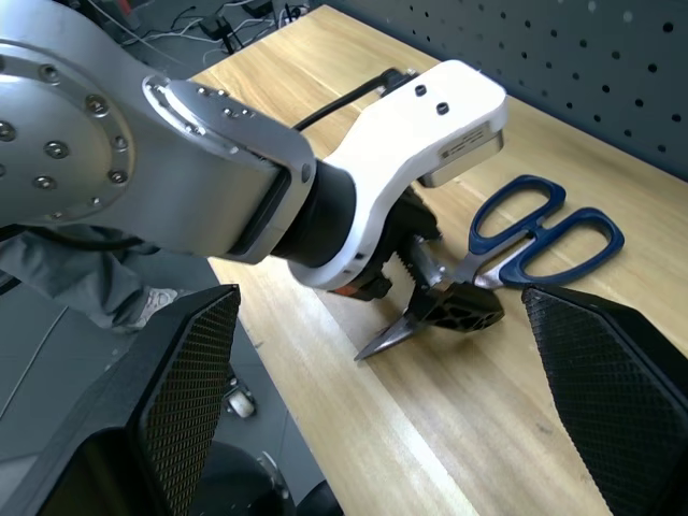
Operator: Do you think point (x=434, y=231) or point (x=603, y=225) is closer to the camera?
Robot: point (x=434, y=231)
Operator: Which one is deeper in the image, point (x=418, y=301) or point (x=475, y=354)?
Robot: point (x=475, y=354)
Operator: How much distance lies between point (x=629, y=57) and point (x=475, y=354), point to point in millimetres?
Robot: 207
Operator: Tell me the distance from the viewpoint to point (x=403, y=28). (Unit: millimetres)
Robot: 448
